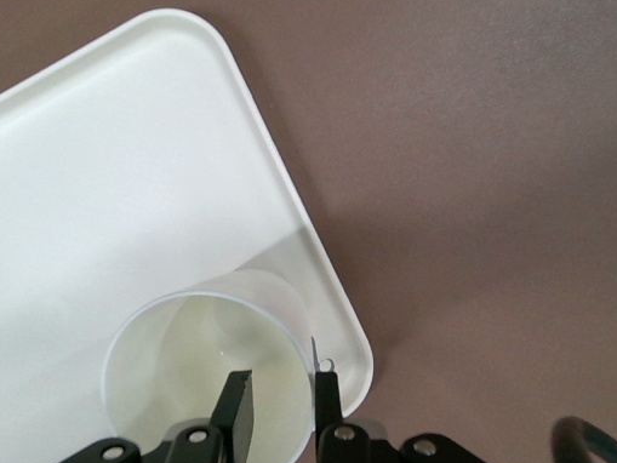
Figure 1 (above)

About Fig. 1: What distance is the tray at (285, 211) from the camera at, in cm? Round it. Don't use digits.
Twenty-three centimetres.
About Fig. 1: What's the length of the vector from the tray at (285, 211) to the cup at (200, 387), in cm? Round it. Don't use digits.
Nine centimetres.
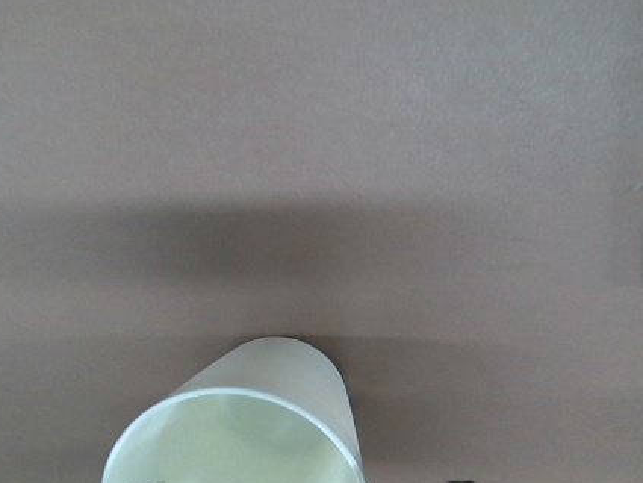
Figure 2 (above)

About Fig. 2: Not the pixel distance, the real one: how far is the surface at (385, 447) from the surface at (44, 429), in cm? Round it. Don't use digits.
Fifteen centimetres.
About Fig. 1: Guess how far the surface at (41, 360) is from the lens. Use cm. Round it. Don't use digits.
Twenty-six centimetres.
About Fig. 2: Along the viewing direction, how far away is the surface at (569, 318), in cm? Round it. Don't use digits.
Twenty-two centimetres.
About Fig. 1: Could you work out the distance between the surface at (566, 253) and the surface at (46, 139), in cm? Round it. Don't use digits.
Twenty-seven centimetres.
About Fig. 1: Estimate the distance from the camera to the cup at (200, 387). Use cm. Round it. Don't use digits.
Twenty-two centimetres.
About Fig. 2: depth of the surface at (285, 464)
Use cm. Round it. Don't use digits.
Twenty-three centimetres.
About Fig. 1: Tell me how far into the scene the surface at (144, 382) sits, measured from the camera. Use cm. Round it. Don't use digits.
Nineteen centimetres.
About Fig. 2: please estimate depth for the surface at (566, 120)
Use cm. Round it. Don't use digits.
Twenty-one centimetres.
